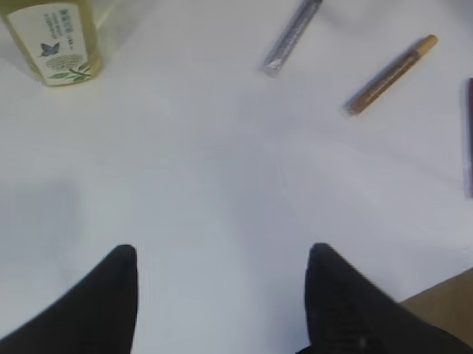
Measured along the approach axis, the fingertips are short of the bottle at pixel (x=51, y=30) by 20.6 cm.
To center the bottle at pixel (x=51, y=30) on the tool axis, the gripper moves 11.7 cm left and 5.1 cm up.
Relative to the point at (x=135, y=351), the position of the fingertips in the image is higher.
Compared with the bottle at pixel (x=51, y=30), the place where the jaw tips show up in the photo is lower.
